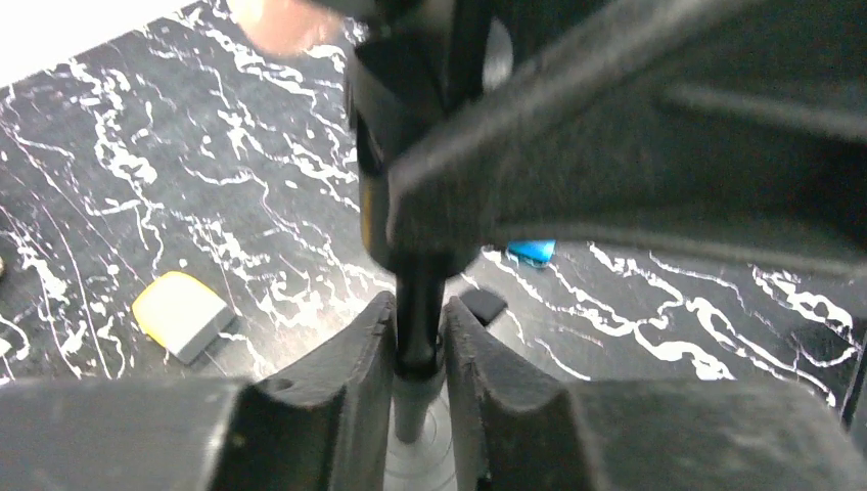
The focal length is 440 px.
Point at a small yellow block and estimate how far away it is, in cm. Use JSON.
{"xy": [182, 314], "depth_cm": 27.9}
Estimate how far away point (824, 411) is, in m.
0.032
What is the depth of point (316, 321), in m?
0.306
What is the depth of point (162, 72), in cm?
43.3
